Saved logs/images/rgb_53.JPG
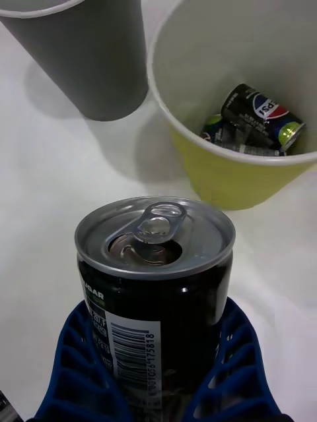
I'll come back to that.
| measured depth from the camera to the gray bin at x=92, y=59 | 13 inches |
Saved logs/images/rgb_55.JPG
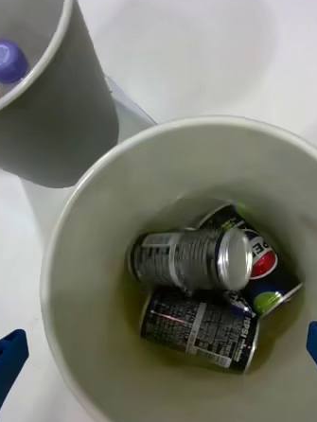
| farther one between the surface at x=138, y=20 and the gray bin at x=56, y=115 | The surface at x=138, y=20 |
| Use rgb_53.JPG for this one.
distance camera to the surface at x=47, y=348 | 15 inches |
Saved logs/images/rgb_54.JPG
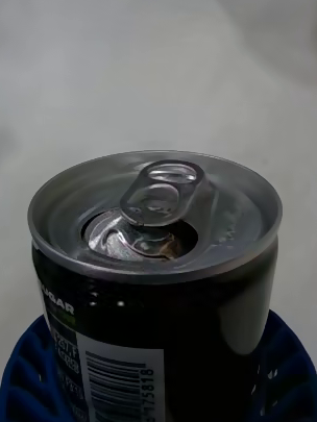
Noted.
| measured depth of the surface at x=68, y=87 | 15 inches |
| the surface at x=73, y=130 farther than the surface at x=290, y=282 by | 4 inches |
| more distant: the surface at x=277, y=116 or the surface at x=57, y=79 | The surface at x=57, y=79 |
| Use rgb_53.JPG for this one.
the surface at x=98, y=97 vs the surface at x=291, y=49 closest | The surface at x=291, y=49 |
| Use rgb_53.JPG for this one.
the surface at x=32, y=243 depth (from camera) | 17 inches |
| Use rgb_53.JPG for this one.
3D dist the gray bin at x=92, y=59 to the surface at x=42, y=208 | 10 inches |
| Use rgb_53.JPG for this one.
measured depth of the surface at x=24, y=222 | 18 inches |
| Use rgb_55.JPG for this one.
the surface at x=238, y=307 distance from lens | 13 inches |
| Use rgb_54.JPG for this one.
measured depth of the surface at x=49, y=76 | 16 inches |
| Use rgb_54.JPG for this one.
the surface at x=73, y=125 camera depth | 15 inches |
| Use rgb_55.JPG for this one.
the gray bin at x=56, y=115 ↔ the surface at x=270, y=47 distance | 12 inches |
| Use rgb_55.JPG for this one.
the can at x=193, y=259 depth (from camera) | 12 inches |
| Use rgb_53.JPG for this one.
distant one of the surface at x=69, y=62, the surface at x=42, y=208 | The surface at x=42, y=208 |
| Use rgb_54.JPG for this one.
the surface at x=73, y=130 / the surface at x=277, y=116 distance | 7 inches |
